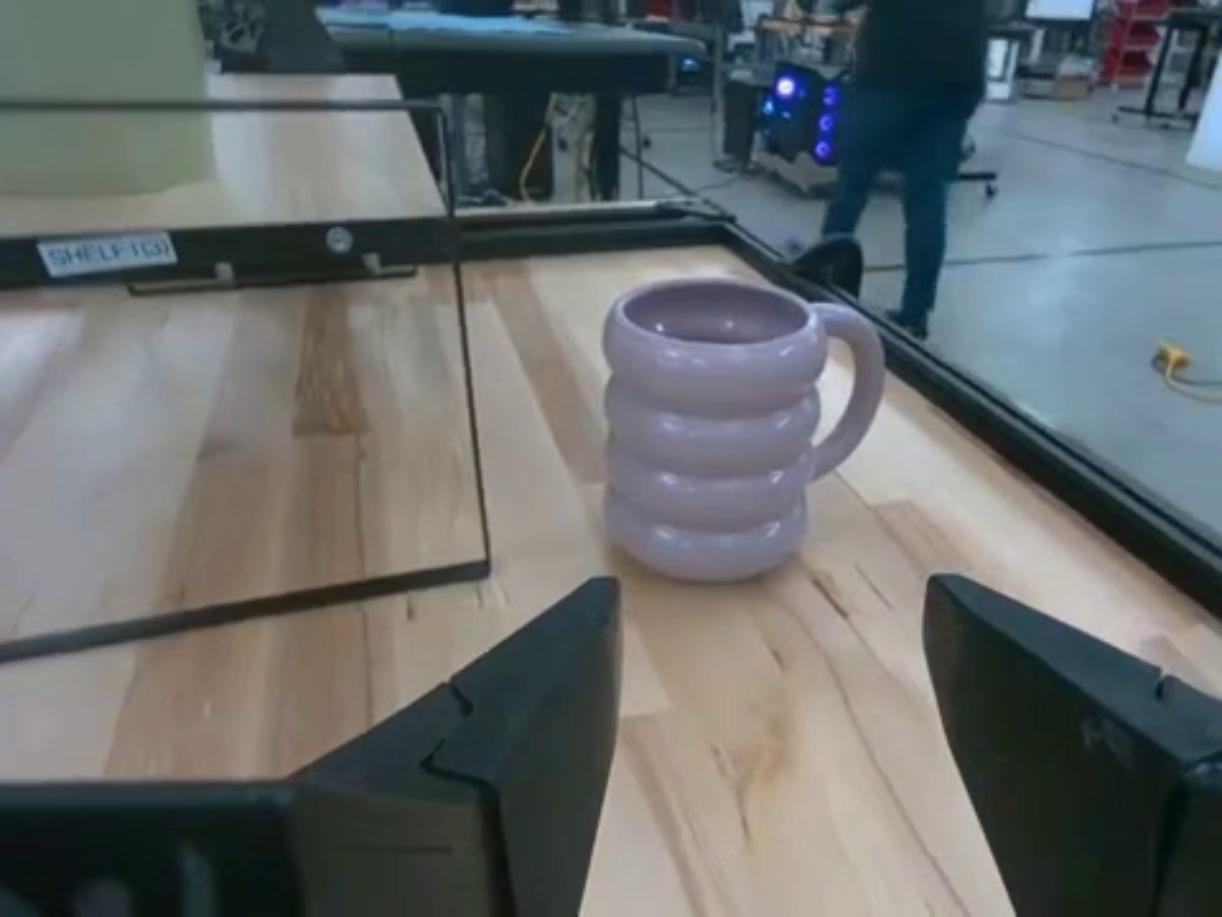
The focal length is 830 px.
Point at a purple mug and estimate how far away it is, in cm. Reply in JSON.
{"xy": [739, 380], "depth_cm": 29.2}
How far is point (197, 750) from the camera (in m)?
0.262
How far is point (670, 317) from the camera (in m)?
0.340
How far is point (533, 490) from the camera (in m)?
0.401
